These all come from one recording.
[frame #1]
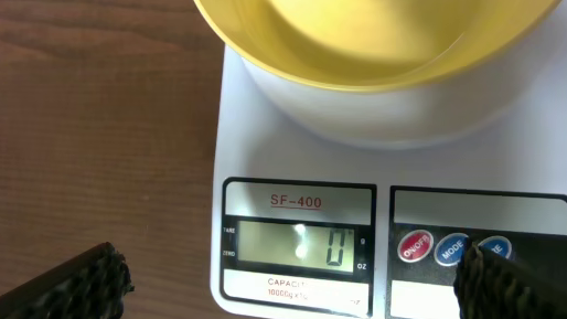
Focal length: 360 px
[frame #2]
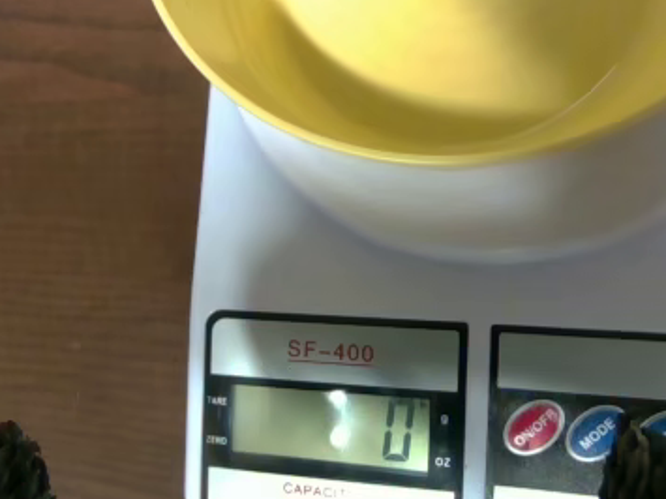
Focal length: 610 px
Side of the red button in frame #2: right.
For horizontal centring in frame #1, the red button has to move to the left.
